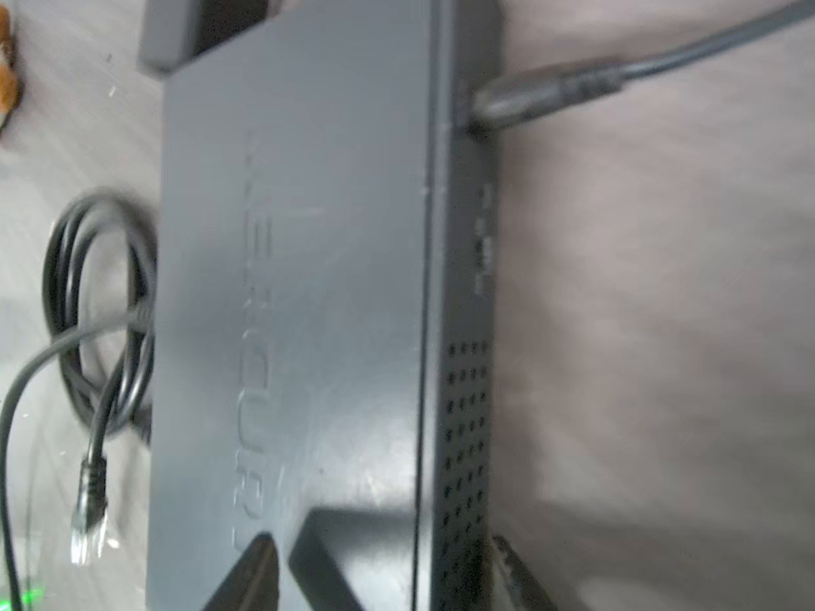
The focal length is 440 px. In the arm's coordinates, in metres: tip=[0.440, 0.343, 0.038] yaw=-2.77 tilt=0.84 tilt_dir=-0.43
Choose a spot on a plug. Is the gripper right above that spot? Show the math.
Plug: at (90, 504)
Going straight down, the gripper lands at: (378, 558)
Offset right in the image: about -0.173 m
Offset up in the image: about -0.023 m (measured in the arm's xy plane; from this camera angle, the point appears above the landing spot)
Image right, in the arm's axes = (cos(yaw), sin(yaw)) = (cos(-2.77), sin(-2.77)) = (-0.932, -0.363)
Image up, in the arm's axes = (-sin(yaw), cos(yaw)) = (0.363, -0.932)
Move = offset right * image right + offset up * image up = -0.173 * (-0.932, -0.363) + (-0.023) * (0.363, -0.932) = (0.153, 0.084) m
Goal = tip + move = (0.440, 0.343) + (0.153, 0.084) = (0.593, 0.427) m
Length of the move = sqrt(0.153^2 + 0.084^2) = 0.175 m
Lined up (within 0.02 m)? 0.175 >= 0.02, so no
